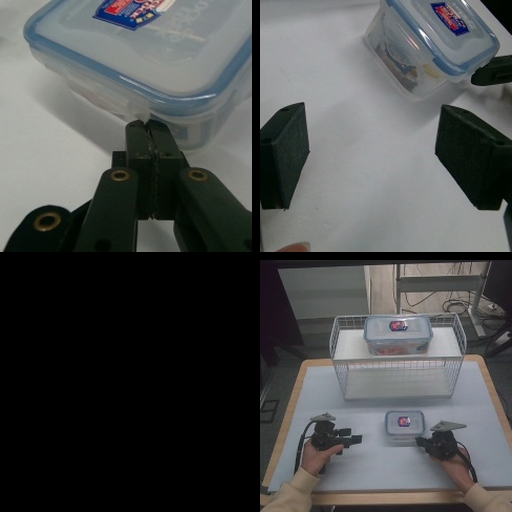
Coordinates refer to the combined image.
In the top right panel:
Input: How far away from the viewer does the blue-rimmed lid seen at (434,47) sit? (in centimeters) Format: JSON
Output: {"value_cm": 16.8}
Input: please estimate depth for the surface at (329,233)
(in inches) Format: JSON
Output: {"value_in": 4.6}
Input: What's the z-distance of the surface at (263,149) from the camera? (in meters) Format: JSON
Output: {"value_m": 0.068}
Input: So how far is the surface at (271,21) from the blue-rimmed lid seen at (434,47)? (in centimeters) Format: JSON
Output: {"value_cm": 12.3}
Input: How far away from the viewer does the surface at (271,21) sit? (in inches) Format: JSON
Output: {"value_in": 6.4}
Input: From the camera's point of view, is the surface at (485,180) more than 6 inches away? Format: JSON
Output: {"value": false}
